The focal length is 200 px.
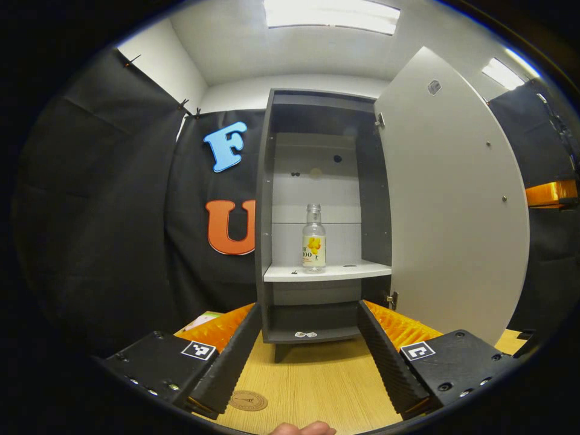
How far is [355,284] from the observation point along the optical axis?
66.3 centimetres

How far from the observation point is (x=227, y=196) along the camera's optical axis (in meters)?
0.92

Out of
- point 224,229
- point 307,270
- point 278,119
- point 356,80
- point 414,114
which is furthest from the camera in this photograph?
point 356,80

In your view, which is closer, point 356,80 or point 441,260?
point 441,260

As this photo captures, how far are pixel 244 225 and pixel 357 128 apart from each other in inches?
26.83

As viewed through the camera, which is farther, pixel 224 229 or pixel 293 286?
pixel 224 229

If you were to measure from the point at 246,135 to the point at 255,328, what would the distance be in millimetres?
1099

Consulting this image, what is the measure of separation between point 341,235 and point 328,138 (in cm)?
46.4

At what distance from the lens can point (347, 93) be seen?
49.7 cm

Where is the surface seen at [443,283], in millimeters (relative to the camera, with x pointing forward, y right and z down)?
(243, 266, 134)

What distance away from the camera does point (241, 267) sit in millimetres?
862

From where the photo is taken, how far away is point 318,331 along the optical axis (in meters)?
0.43

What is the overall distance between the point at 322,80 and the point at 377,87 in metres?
0.56

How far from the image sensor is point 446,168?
245 mm

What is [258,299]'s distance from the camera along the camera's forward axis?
40.3 cm

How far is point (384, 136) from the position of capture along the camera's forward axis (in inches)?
18.14

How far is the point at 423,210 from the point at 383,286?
281 mm

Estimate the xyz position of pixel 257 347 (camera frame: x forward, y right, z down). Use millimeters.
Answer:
(530, -134, 511)

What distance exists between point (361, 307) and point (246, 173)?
36.65 inches

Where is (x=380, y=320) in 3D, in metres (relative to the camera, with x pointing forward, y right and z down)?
(0.106, 0.061, 0.083)

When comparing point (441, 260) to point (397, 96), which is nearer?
point (441, 260)

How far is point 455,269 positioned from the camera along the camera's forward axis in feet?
0.72

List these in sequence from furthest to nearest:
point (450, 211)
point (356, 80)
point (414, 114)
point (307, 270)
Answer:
point (356, 80), point (307, 270), point (414, 114), point (450, 211)
